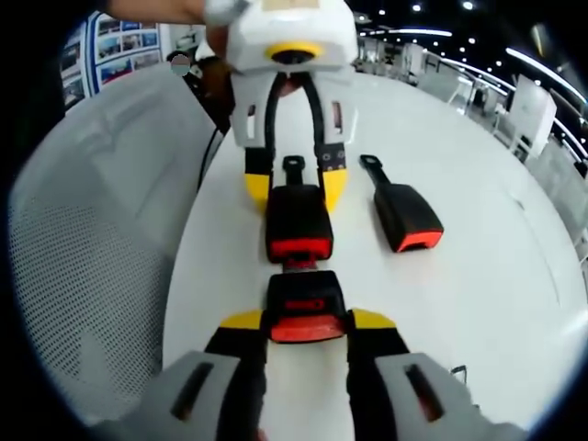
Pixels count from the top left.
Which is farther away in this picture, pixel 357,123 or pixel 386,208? Pixel 357,123
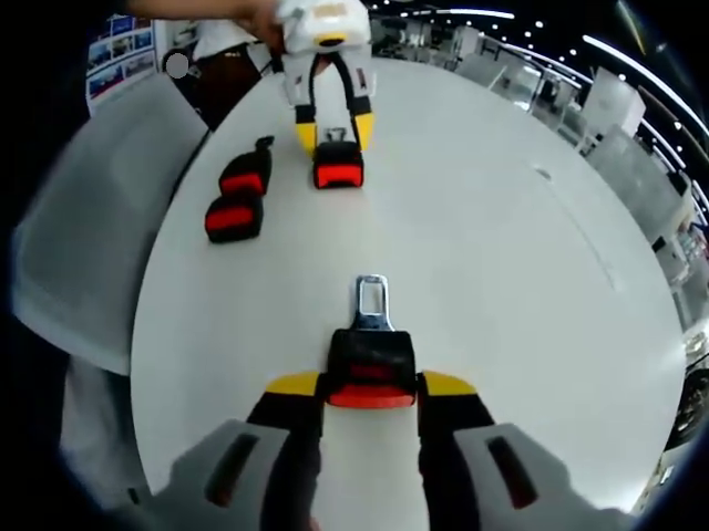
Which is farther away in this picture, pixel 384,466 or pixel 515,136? Pixel 515,136
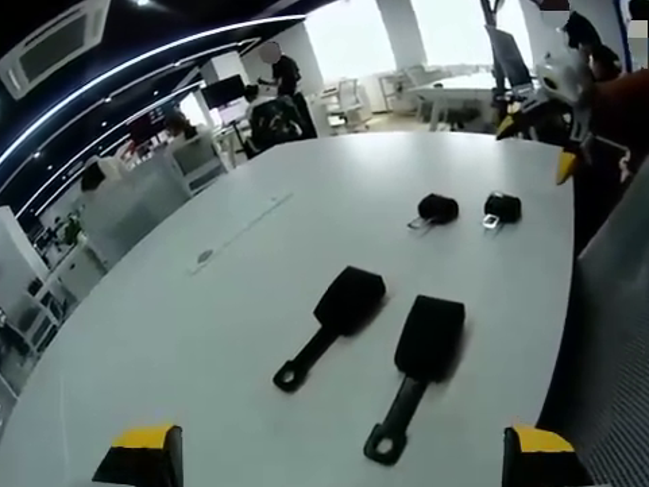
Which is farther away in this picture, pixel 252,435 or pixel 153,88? Pixel 153,88
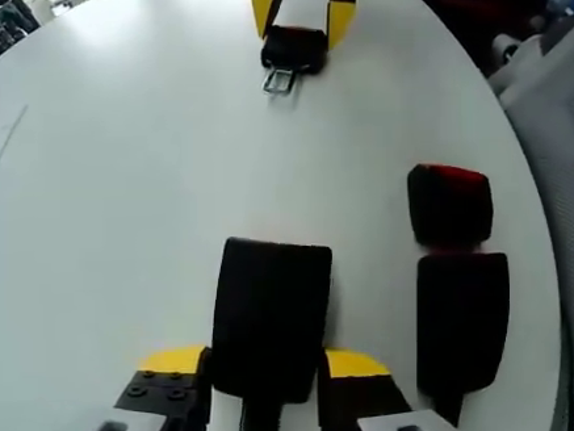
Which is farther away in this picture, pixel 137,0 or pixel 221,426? Pixel 137,0
